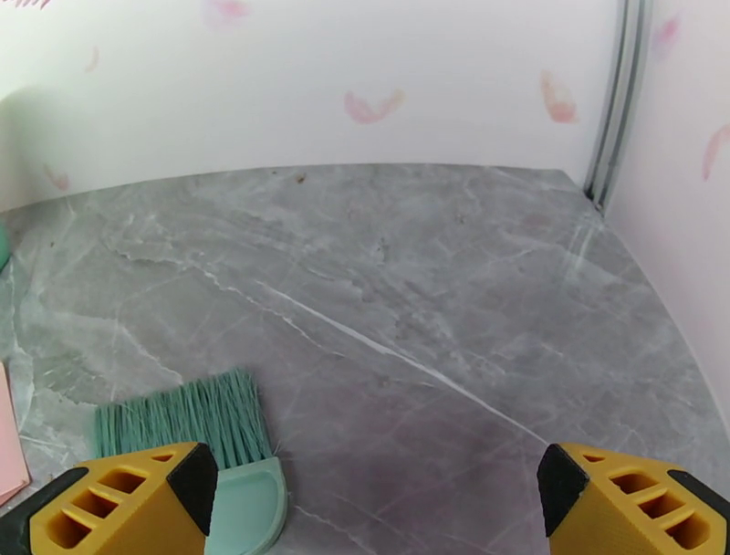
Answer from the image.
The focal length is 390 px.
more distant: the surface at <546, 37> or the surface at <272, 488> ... surface at <546, 37>
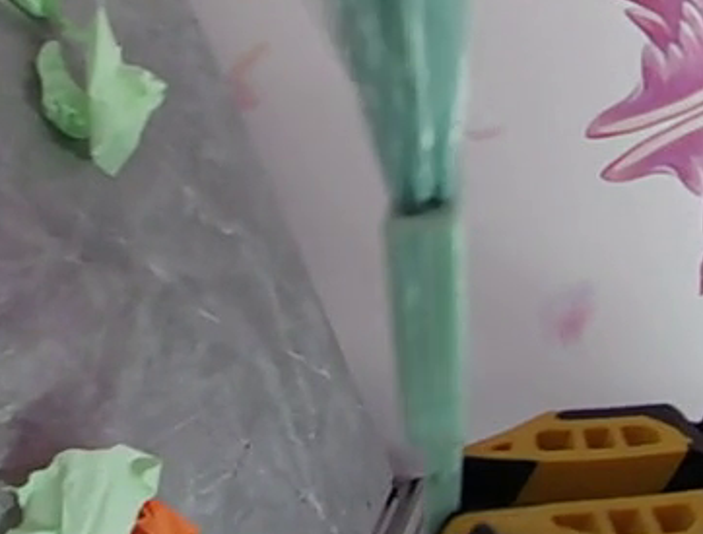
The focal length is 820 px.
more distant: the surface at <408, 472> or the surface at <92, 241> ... surface at <408, 472>
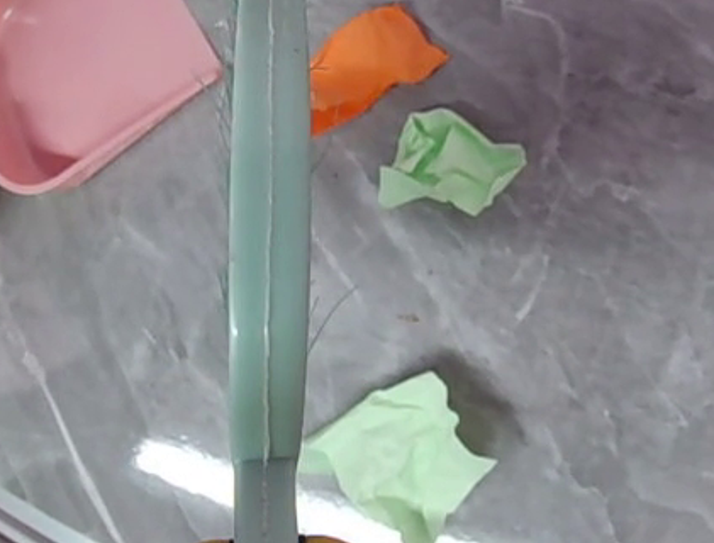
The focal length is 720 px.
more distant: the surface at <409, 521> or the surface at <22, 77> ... surface at <22, 77>
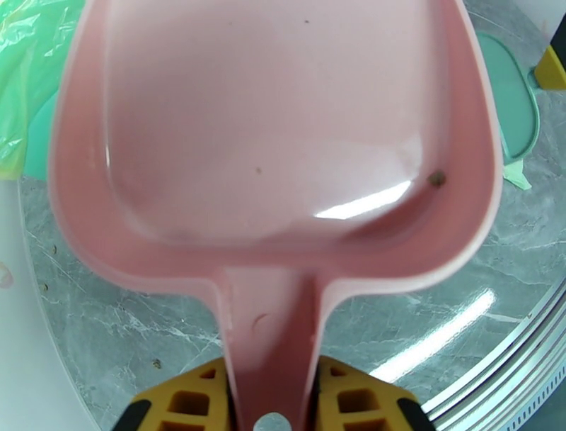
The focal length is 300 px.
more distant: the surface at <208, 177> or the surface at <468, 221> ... surface at <208, 177>
